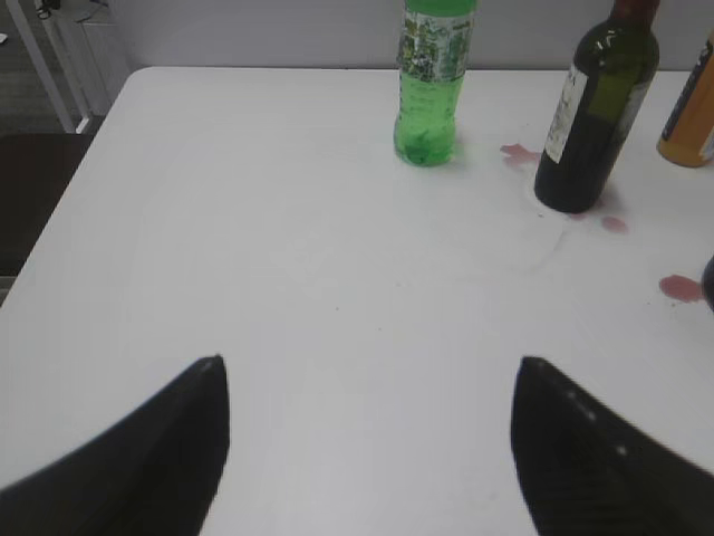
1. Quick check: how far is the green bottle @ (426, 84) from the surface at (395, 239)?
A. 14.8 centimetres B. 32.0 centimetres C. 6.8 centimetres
A.
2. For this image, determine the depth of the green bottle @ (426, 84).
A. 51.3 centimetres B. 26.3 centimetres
A.
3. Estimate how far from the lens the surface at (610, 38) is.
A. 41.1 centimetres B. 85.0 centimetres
A.
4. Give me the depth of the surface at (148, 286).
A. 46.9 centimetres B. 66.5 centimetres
A.
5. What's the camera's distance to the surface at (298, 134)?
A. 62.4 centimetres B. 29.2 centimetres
A.
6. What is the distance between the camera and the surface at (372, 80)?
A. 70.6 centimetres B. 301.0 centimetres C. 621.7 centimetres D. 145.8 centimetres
A.
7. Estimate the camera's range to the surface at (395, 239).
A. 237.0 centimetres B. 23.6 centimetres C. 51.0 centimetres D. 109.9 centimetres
C.
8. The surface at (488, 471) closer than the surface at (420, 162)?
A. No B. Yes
B.
